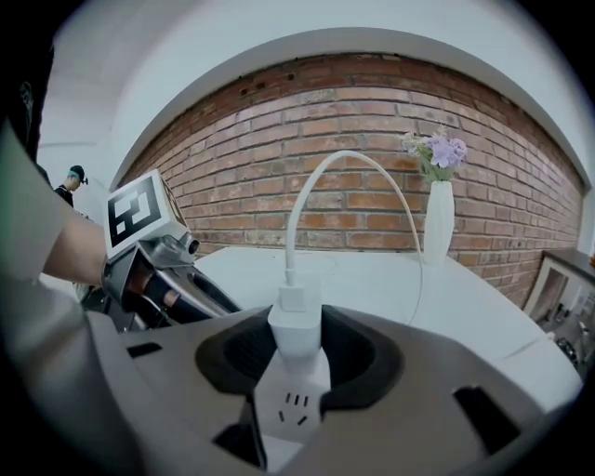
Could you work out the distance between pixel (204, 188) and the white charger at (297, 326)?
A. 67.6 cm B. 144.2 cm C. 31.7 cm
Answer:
A
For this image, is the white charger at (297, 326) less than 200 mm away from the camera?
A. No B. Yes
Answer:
B
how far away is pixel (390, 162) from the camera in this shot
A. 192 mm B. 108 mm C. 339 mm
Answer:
C
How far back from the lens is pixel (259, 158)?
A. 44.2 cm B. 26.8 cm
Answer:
A
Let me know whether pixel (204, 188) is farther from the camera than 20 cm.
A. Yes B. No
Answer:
A
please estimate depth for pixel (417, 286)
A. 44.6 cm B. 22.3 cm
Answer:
B
